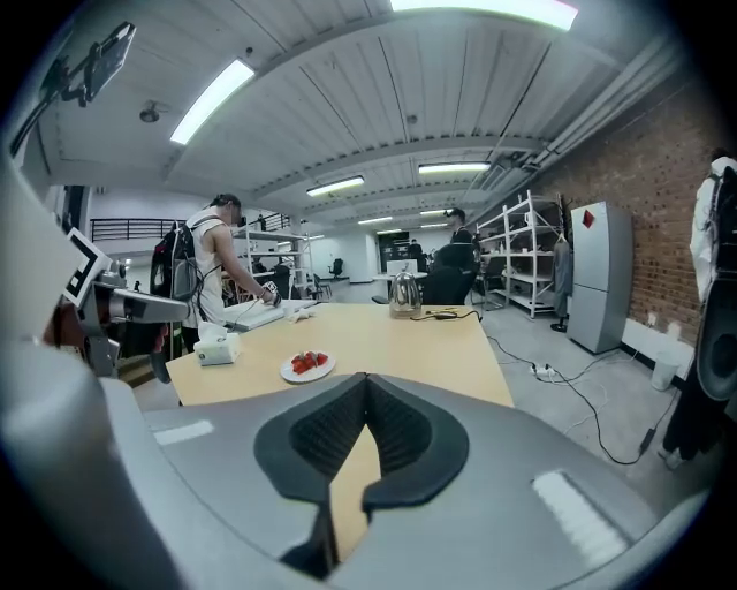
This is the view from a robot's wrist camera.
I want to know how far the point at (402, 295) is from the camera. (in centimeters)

Roughly 76.1 centimeters

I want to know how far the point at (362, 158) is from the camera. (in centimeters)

Roughly 242.2 centimeters

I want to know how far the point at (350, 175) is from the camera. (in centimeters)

Roughly 310.9 centimeters

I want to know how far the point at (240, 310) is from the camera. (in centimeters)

Roughly 116.3 centimeters

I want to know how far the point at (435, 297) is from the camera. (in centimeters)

Roughly 100.8 centimeters

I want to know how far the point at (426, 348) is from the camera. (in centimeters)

Roughly 50.5 centimeters

